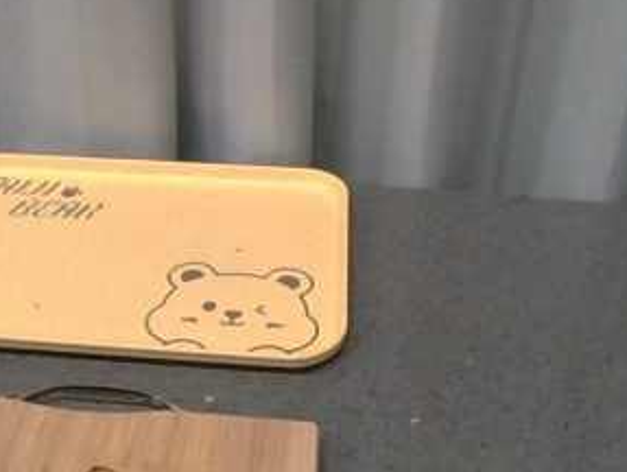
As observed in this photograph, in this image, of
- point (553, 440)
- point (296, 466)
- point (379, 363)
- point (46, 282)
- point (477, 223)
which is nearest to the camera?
point (296, 466)

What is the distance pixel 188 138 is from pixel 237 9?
12.8 centimetres

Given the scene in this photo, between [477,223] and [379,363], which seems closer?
[379,363]

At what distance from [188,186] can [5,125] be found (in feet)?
0.551

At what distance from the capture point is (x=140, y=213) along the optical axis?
64.3 centimetres

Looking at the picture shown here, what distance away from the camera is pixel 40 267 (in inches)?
22.80

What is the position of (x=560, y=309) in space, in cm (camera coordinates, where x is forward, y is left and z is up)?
(57.0, -15.6, -4.6)

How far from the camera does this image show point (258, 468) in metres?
0.421

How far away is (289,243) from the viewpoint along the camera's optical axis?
61.5 cm

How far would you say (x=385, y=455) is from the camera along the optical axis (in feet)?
1.488

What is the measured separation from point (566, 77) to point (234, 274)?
0.963 ft

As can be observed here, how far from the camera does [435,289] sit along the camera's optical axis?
1.910ft

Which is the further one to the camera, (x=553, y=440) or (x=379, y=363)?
(x=379, y=363)

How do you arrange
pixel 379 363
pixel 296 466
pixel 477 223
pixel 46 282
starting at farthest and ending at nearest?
1. pixel 477 223
2. pixel 46 282
3. pixel 379 363
4. pixel 296 466

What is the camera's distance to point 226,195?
0.671 metres

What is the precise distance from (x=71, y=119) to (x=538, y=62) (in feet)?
1.200

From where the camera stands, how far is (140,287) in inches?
22.20

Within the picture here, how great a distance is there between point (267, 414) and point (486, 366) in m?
0.134

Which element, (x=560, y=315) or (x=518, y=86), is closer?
(x=560, y=315)

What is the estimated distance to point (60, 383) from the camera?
0.487 m

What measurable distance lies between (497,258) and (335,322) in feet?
0.470

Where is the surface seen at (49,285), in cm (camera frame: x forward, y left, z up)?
(56.2, 17.4, -3.2)

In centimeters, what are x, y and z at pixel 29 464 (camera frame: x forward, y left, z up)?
(40.5, 13.4, -10.8)
